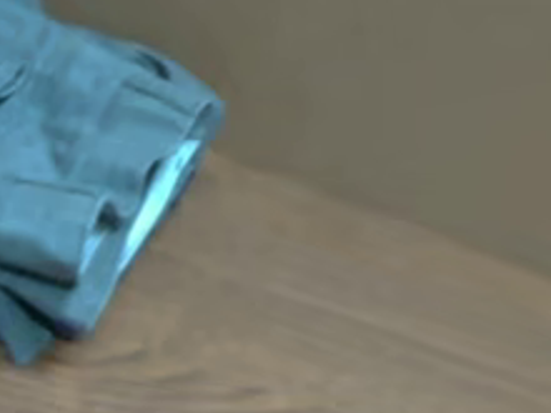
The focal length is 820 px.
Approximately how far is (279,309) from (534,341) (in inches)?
7.59

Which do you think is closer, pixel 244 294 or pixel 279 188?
pixel 244 294

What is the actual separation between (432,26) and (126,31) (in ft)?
0.729

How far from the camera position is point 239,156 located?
0.649 meters

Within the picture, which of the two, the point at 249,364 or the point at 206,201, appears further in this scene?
the point at 206,201

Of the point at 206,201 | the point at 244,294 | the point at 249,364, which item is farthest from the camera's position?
the point at 206,201

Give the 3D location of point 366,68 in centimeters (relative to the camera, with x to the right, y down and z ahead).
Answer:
(6.9, -10.2, 59.8)

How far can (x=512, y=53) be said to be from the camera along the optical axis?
1.884 ft

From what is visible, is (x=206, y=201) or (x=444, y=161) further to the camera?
(x=444, y=161)

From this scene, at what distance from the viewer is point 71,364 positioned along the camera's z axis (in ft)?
1.344

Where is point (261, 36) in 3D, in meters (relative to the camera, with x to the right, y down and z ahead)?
(-0.008, -0.124, 0.600)

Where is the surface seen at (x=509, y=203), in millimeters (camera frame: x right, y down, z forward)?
(188, -2, 632)

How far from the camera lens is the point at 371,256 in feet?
1.932

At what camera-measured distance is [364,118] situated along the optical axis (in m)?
0.617

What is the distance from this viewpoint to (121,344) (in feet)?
1.418

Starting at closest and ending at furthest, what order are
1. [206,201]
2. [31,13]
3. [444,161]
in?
[31,13] → [206,201] → [444,161]

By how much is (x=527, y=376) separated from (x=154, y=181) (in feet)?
0.879

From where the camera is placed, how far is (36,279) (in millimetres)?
379

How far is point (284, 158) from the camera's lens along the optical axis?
25.37 inches

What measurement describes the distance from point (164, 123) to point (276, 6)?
0.481 ft

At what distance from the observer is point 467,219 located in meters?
0.644

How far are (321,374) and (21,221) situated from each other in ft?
0.602

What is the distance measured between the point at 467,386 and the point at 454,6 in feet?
0.868
